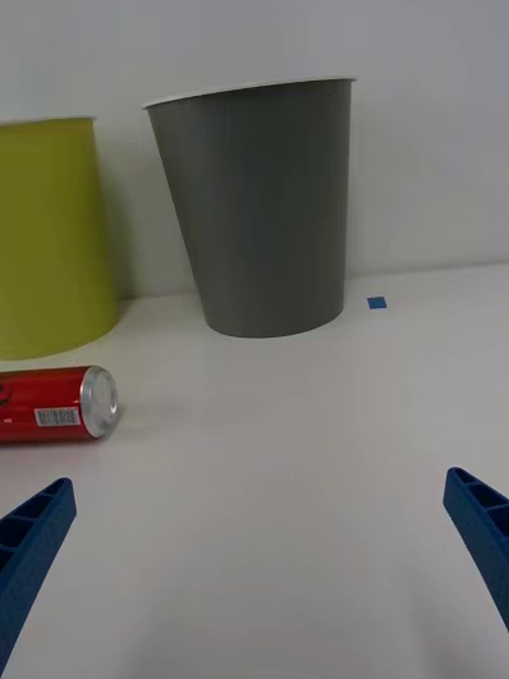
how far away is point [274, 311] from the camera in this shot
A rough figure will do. 19 in
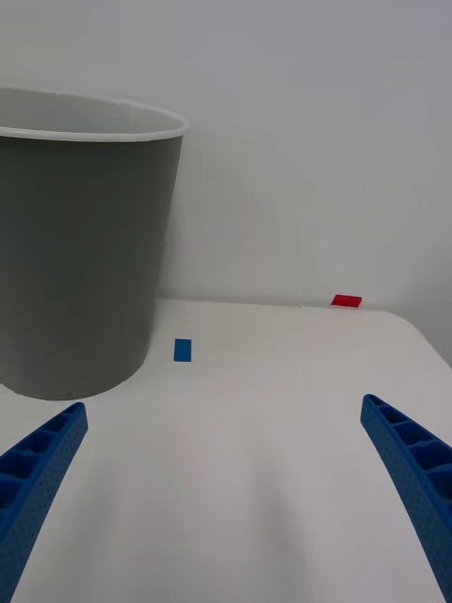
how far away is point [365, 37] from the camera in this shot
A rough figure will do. 14 in
